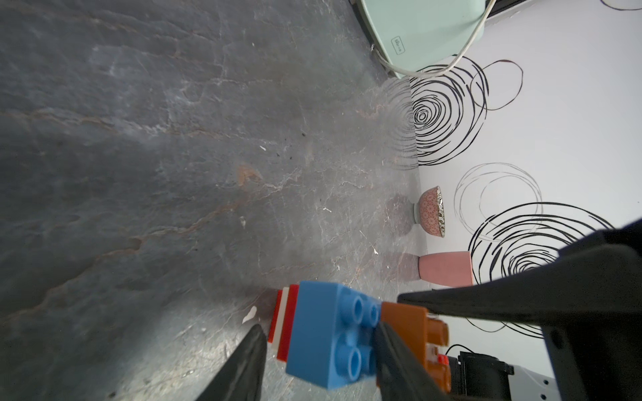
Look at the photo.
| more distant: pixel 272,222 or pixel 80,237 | pixel 272,222 |
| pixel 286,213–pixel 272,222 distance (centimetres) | 1.6 |
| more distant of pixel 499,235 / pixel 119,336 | pixel 499,235 |
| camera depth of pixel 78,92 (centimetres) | 8.6 |
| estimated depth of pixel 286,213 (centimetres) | 17.5 |
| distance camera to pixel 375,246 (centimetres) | 32.1 |
